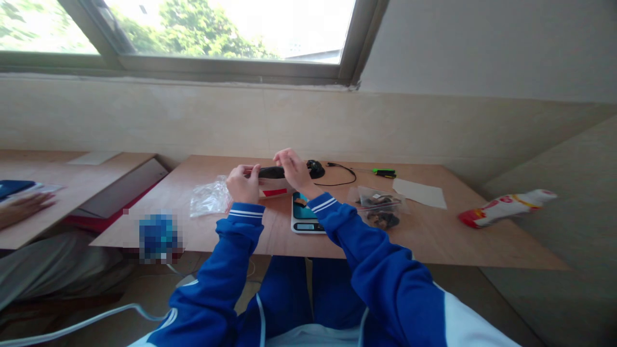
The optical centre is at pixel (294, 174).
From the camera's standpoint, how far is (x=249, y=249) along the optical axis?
29.1cm

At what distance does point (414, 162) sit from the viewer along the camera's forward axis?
2.380 feet

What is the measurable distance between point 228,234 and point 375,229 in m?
0.253

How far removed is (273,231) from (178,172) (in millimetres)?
530

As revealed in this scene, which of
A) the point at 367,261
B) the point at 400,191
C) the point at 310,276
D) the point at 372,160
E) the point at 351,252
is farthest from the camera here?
the point at 372,160

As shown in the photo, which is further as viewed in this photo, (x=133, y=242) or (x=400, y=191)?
(x=400, y=191)

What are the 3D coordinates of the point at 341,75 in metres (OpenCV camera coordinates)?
(0.141, -0.397, 0.465)

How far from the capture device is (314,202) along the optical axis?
1.006ft

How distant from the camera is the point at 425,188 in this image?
24.11 inches

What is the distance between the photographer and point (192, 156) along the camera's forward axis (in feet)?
2.436

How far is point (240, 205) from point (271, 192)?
0.141 m

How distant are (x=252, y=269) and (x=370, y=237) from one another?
0.739 m

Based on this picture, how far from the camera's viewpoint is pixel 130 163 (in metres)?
0.675

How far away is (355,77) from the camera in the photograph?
466 mm

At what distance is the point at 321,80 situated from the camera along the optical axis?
47.6cm

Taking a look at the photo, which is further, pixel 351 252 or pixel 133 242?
pixel 133 242

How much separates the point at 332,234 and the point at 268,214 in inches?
10.01

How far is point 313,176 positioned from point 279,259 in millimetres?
405

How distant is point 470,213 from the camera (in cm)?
46.2

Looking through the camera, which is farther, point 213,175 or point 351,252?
point 213,175

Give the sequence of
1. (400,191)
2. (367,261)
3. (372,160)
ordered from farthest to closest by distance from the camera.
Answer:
1. (372,160)
2. (400,191)
3. (367,261)

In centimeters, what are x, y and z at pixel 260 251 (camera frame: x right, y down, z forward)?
(-8.7, 26.6, 39.8)

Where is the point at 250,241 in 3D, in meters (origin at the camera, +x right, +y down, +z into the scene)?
(-0.082, 0.165, 0.285)
